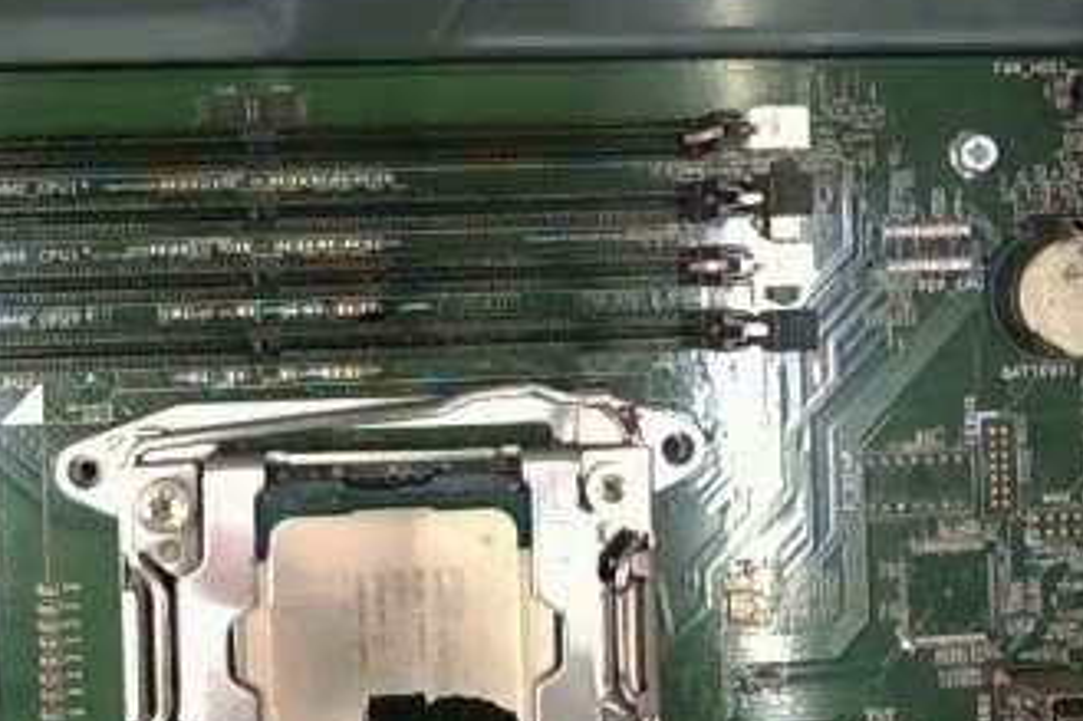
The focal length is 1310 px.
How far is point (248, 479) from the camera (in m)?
0.20
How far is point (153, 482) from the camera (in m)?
0.20
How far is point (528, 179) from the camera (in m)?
0.21
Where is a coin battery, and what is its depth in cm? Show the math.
Pixel: (1078, 284)
Edges: (1066, 218), (1066, 357)
Span in pixels = 357 - 218 = 139 px
Physical span ~ 2.2 cm
Depth = focal length * physical span / span in pixels = 1310 * 2.2 / 139 = 20.7 cm
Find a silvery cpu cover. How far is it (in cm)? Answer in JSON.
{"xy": [189, 646], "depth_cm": 19.9}
